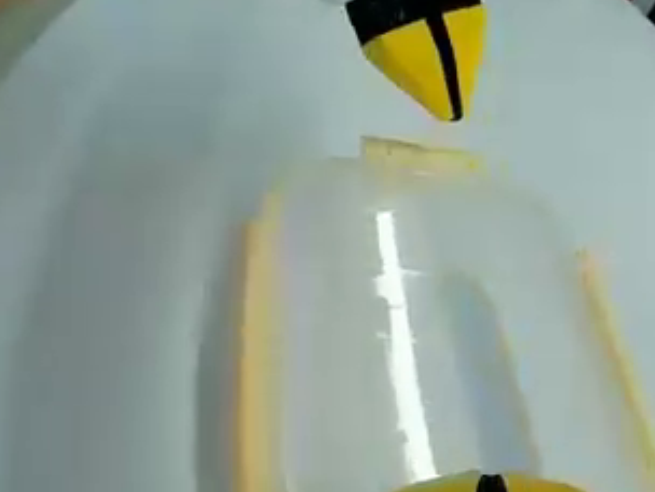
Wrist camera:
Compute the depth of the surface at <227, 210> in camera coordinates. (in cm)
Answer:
Around 26.8 cm.
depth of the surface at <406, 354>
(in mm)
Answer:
Around 226 mm.
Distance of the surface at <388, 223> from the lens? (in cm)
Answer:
Around 27.9 cm.
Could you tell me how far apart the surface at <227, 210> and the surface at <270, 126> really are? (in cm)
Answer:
Around 8.5 cm.
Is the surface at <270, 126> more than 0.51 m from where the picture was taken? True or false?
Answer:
False.
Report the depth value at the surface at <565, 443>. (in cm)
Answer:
Around 20.0 cm.
